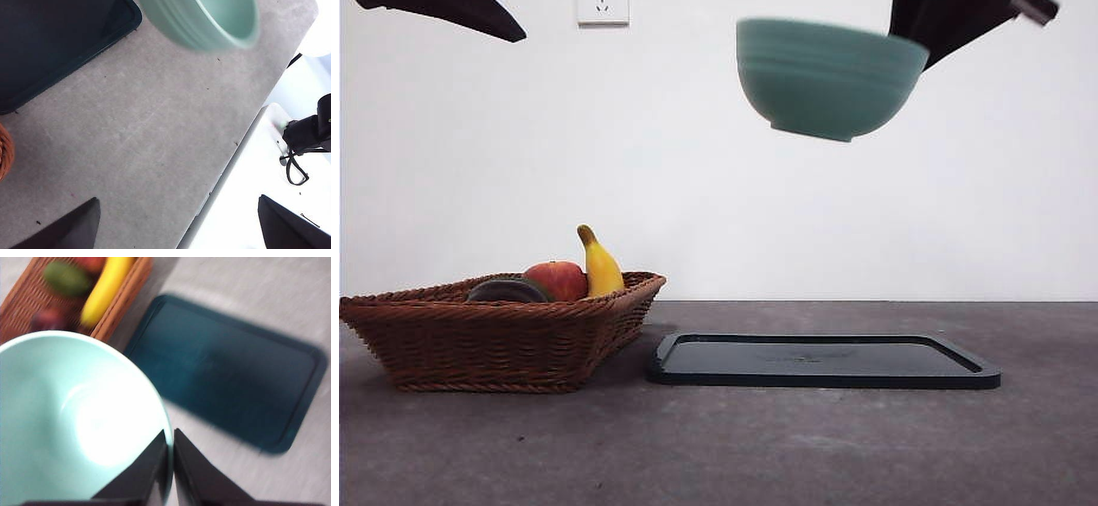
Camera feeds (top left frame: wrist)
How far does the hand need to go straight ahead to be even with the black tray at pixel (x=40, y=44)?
0.252 metres or so.
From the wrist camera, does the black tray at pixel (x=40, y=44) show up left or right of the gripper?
Left, judging by the image.
